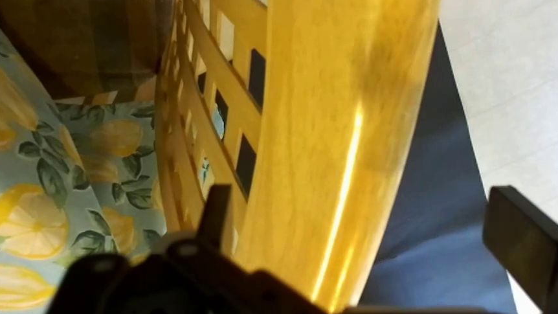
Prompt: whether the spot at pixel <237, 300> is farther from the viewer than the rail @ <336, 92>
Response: nope

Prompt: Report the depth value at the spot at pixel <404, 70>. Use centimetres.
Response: Its depth is about 15.7 centimetres.

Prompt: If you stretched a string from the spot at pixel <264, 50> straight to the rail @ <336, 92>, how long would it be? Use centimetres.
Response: ~7.5 centimetres

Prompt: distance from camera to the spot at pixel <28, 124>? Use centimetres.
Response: Roughly 49.3 centimetres from the viewpoint.

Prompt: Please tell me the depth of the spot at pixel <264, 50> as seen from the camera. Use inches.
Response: I'd estimate 9.4 inches.

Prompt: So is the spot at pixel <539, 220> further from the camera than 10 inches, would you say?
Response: nope

